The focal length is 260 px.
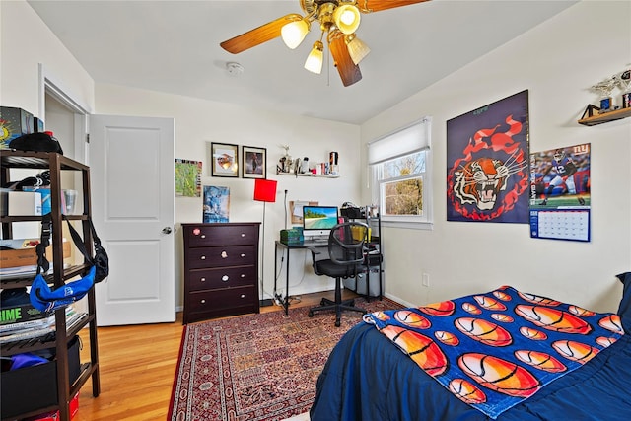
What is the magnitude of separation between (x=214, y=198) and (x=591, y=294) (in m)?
3.20

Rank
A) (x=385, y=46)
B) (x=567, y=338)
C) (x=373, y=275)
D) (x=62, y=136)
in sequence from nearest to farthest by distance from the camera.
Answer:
(x=567, y=338) → (x=385, y=46) → (x=62, y=136) → (x=373, y=275)

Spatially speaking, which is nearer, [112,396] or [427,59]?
[112,396]

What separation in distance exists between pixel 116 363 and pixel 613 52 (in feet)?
12.2

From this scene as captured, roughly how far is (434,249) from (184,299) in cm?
250

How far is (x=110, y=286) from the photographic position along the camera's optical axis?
2.45 metres

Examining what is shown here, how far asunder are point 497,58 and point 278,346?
9.41 ft

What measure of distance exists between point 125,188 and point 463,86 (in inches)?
129

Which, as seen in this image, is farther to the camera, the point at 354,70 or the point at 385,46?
the point at 385,46

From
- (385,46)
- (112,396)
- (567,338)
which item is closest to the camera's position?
(567,338)

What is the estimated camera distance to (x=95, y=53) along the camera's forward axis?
6.82 ft

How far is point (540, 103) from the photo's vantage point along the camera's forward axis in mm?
1761

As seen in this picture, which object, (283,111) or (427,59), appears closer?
(427,59)

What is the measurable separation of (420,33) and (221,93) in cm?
200

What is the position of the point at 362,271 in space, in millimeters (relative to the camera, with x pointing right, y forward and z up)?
(494, 2721, -645)

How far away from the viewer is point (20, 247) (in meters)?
1.17

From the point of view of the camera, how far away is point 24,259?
1150 mm

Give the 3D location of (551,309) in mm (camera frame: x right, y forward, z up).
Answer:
(1262, 1377, -527)

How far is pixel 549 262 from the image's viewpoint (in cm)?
172

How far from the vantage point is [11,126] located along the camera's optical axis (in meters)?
1.25

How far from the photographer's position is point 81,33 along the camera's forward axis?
1.84 m

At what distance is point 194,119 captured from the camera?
2.90 m

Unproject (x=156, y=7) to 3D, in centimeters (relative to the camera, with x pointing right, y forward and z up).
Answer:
(-100, 162, 128)
